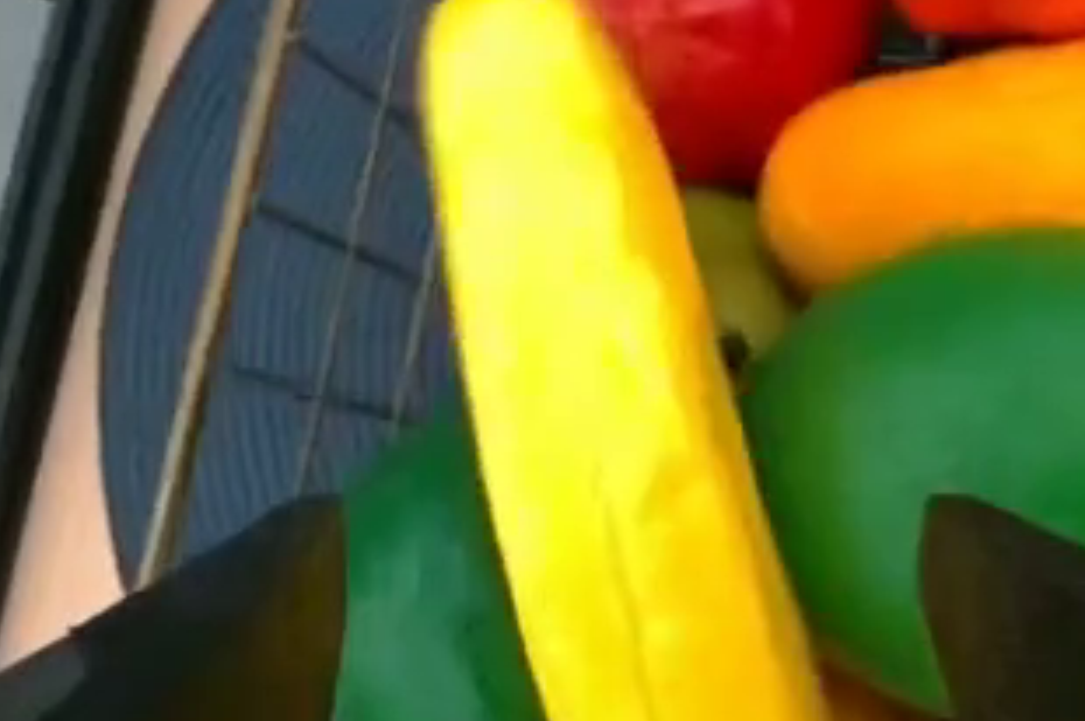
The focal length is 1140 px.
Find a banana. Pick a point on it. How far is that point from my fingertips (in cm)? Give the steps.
Where the fingertips would meet: pixel (632, 562), depth ~ 11.0 cm
Banana: pixel (628, 530), depth ~ 14.1 cm
Forward = object depth - fingertip depth = 14.1 - 11.0 = 3.1 cm
Right of the fingertips ~ 0.2 cm
Down from the fingertips ~ 0.2 cm
Distance = sqrt(forward**2 + right**2 + down**2) = sqrt(3.1**2 + 0.2**2 + 0.2**2) = 3.1 cm
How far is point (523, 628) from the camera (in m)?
0.145
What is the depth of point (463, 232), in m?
0.156
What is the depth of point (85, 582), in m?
0.318
